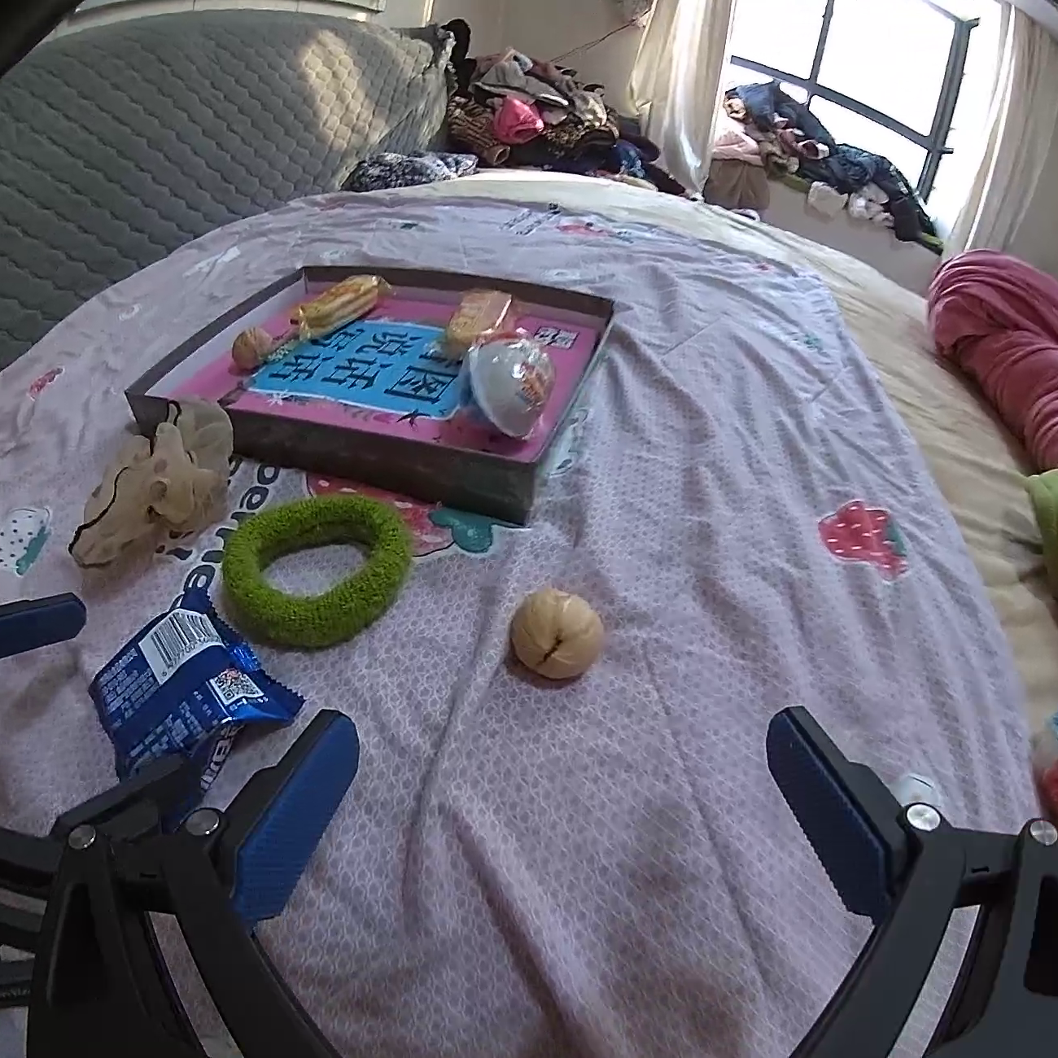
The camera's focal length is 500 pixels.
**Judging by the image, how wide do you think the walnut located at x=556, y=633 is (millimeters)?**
33 mm

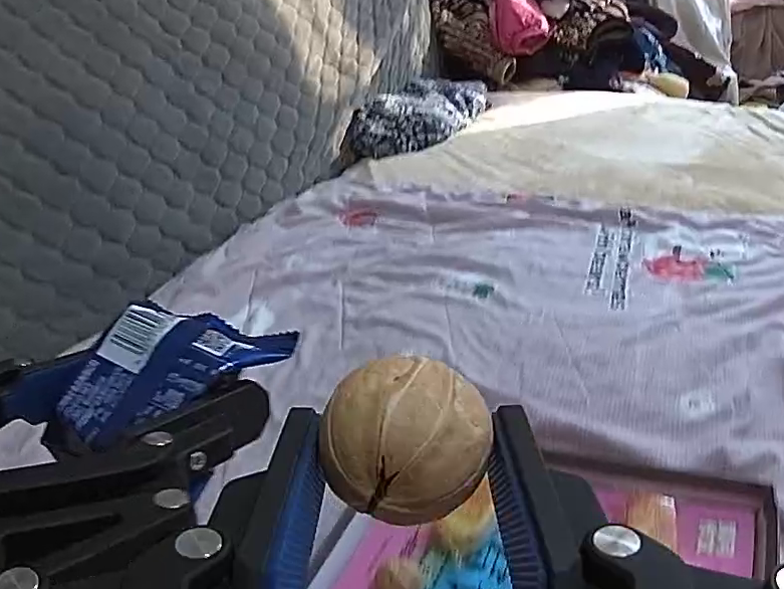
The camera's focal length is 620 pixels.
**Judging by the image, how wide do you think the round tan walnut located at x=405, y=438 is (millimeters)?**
32 mm

